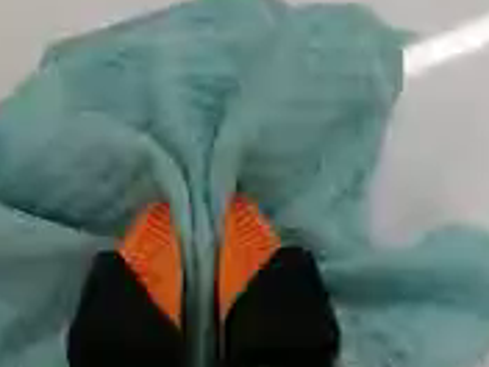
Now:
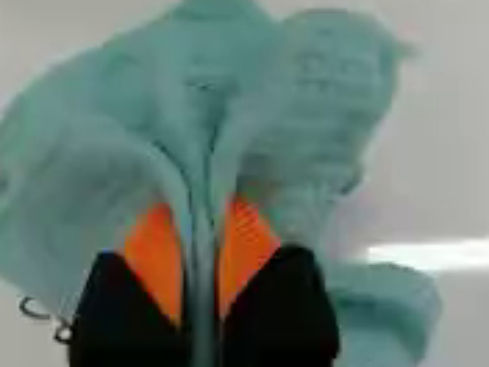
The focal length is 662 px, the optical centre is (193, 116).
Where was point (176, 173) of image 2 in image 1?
moved
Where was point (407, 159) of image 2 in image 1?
out of view
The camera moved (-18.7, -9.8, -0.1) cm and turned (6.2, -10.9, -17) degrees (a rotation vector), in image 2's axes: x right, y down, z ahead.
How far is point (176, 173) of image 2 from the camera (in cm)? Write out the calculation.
Match in image 1: it moved, so can't triangulate
Depth ~ 15.2 cm
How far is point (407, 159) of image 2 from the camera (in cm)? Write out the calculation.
Match in image 1: out of view, so can't triangulate
Depth ~ 33.5 cm
